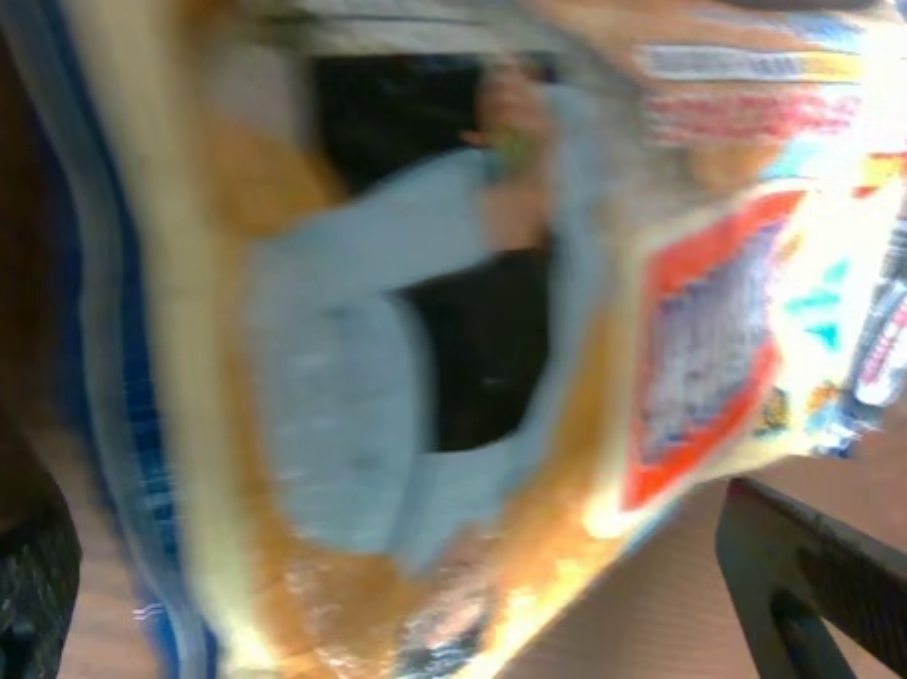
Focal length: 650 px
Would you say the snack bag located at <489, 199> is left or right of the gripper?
right
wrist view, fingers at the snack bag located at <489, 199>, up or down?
up
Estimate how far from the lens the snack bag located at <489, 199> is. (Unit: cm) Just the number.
7.2
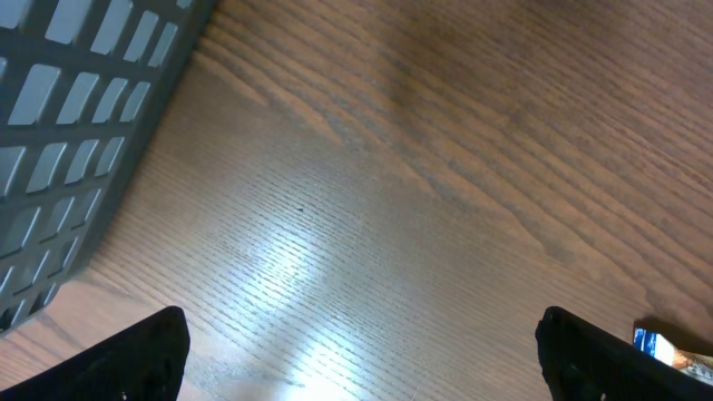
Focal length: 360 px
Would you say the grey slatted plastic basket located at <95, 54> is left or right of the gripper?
left
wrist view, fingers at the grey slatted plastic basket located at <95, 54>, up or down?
up
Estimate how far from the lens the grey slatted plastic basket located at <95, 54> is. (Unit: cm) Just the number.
15.4
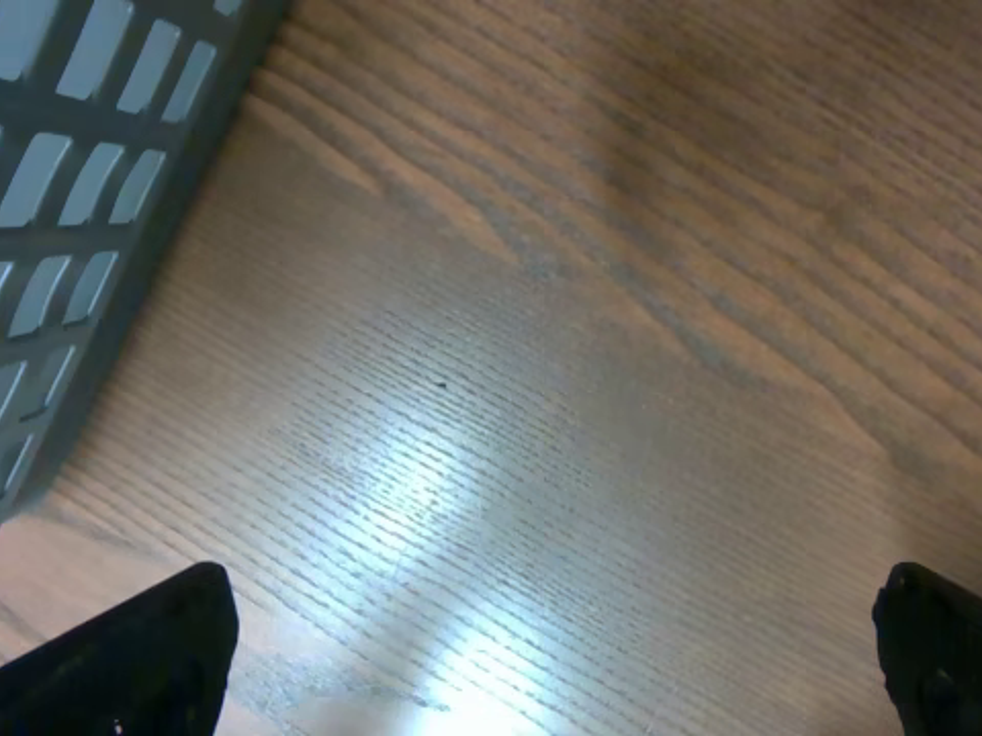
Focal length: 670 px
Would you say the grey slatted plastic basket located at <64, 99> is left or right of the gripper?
left
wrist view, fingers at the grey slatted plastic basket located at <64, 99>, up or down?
up
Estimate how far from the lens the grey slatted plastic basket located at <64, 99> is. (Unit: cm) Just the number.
15.4
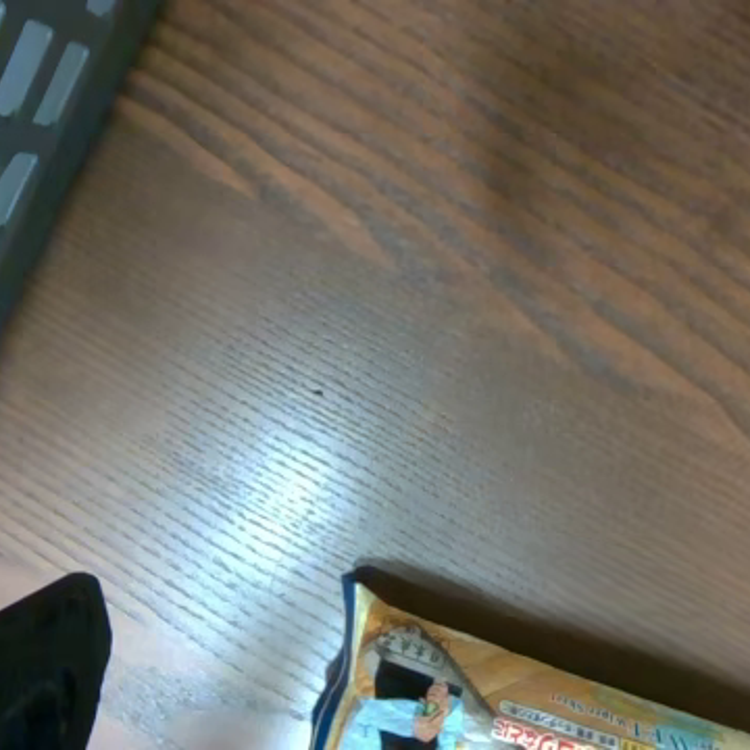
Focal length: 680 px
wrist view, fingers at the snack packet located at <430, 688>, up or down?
down
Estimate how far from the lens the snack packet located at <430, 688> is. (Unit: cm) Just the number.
24.2
